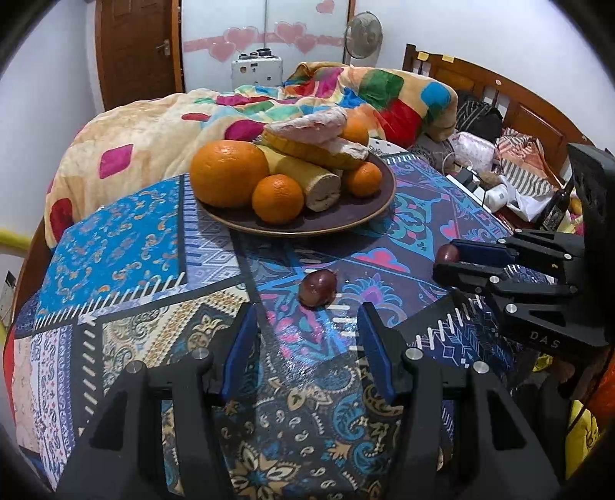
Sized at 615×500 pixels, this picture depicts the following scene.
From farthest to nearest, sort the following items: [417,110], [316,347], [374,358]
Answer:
[417,110] > [316,347] > [374,358]

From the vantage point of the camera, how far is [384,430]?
0.280 feet

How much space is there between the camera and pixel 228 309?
137 mm

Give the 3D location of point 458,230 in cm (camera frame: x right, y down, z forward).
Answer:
(14.6, -1.7, 19.7)

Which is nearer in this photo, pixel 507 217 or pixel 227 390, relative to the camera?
pixel 227 390

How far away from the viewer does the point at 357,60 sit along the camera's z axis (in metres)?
1.494

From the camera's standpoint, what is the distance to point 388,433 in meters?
0.084

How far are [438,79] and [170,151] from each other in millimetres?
1533

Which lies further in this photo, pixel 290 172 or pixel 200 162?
pixel 290 172

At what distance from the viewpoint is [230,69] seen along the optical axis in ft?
4.686

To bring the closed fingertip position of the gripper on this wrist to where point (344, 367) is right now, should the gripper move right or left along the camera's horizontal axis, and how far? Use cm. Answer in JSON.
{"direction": "right", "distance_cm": 2.0}

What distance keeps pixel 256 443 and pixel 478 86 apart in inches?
61.61

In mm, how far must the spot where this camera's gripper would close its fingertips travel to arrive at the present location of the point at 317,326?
12

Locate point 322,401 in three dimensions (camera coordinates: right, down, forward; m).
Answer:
(0.007, 0.076, 0.099)

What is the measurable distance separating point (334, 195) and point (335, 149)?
0.124 feet

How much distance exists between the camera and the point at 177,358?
0.362 feet

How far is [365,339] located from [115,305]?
0.173 m

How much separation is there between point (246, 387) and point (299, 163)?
0.547 ft

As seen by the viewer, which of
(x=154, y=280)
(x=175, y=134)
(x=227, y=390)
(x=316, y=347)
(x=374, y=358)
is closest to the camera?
(x=227, y=390)

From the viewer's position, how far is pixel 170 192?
230 millimetres

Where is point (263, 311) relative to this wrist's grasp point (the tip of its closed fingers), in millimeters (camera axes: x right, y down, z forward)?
(-26, 3, 6)

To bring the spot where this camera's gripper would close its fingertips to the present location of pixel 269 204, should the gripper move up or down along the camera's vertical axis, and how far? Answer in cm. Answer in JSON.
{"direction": "up", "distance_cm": 6.4}

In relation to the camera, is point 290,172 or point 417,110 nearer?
point 290,172

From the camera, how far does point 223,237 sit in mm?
181

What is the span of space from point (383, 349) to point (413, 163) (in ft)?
0.917

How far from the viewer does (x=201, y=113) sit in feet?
1.729

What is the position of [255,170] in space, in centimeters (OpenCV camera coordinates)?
(-3.9, -5.7, 16.5)
